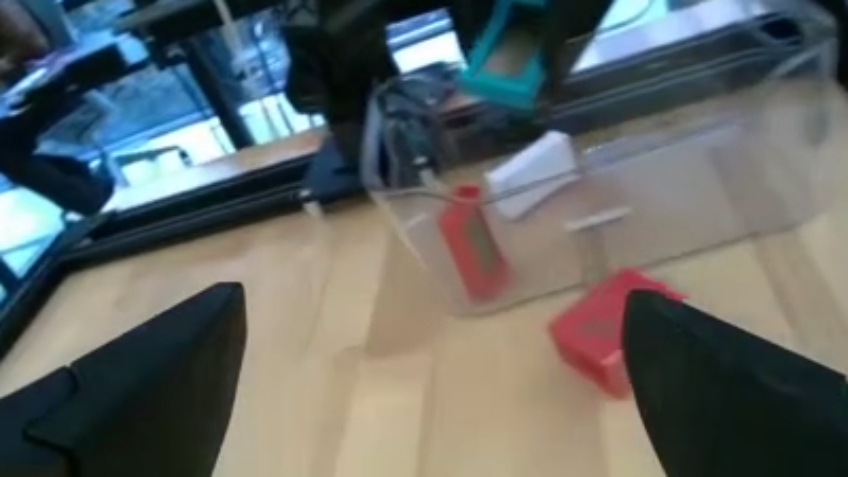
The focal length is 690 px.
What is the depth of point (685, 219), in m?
0.387
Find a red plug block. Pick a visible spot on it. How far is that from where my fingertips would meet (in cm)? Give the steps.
Where the fingertips would meet: pixel (430, 315), depth ~ 11.0 cm
Red plug block: pixel (588, 325), depth ~ 35.1 cm
Ahead = object depth - fingertip depth = 35.1 - 11.0 = 24.1 cm
Right of the fingertips ~ 10.3 cm
Down from the fingertips ~ 4.8 cm
Distance = sqrt(ahead**2 + right**2 + down**2) = sqrt(24.1**2 + 10.3**2 + 4.8**2) = 26.6 cm
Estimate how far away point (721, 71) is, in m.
0.495
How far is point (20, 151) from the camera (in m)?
2.825
